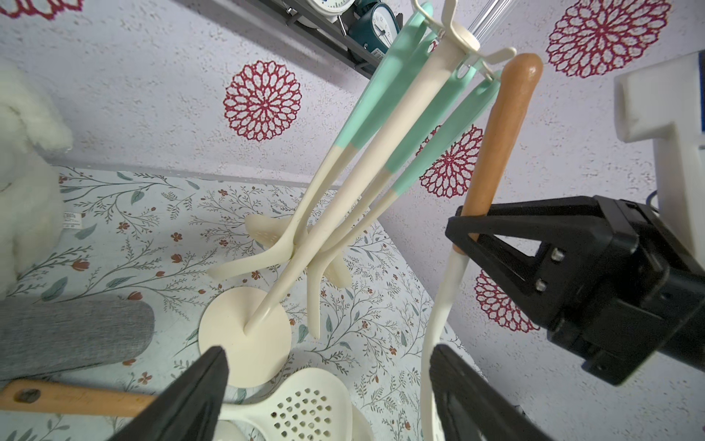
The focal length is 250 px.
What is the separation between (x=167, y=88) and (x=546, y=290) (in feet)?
1.747

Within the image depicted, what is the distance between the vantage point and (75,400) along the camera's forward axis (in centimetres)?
22.7

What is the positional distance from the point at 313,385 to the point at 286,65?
505 millimetres

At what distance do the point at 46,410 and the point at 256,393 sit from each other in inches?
7.71

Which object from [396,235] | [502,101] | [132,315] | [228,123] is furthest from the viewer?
[396,235]

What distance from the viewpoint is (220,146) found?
0.527 metres

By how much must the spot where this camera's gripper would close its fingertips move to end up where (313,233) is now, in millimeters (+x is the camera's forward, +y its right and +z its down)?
(129, -21, -38)

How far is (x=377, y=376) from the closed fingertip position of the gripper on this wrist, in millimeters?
412

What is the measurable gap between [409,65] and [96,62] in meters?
0.432

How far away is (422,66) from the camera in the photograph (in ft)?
0.559

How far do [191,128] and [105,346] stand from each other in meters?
0.360

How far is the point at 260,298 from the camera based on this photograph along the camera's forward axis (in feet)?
1.353

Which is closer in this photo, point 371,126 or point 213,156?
point 371,126

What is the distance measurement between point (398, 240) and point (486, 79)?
730 mm

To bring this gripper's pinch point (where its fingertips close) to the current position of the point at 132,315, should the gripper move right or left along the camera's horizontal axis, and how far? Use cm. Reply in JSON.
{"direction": "left", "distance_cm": 23.0}

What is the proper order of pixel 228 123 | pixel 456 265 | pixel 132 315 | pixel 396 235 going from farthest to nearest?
1. pixel 396 235
2. pixel 228 123
3. pixel 132 315
4. pixel 456 265

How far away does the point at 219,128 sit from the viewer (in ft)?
1.630

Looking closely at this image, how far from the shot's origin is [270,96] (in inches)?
19.67

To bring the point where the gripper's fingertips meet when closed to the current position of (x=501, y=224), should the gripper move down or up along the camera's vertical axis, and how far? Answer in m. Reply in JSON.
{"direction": "up", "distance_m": 0.047}

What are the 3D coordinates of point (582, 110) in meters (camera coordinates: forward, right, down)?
(0.524, 0.528, -0.215)

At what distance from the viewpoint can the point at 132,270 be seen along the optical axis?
0.338m

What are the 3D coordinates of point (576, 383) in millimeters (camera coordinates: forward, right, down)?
(555, 546, 349)

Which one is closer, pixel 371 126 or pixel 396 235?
pixel 371 126

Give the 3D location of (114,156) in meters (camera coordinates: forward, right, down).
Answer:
(0.435, -0.389, -0.103)

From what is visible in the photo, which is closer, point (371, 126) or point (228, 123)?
point (371, 126)

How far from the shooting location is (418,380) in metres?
0.483

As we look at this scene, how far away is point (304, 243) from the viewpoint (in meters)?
0.234
